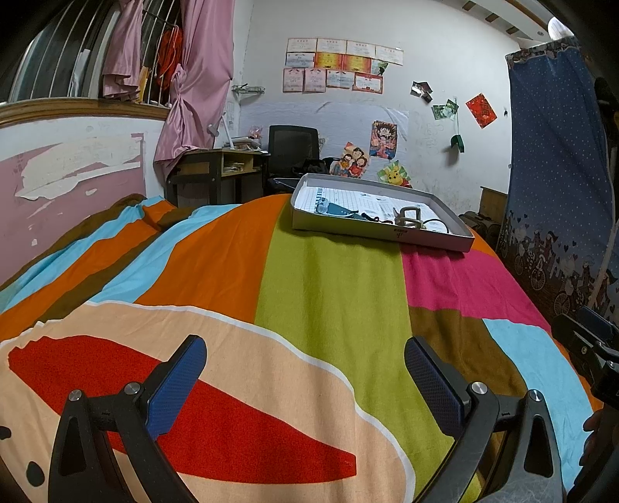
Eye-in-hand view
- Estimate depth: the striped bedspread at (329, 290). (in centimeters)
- Close to 30.0 centimeters.
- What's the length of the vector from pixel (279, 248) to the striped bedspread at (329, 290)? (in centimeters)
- About 10.5 centimeters.
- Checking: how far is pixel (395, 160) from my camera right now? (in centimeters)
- Somewhere near 200.6 centimeters.
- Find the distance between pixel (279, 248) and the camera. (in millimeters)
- It's 354 millimeters away.
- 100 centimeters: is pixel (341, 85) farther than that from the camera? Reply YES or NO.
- YES
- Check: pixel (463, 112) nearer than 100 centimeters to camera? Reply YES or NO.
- NO
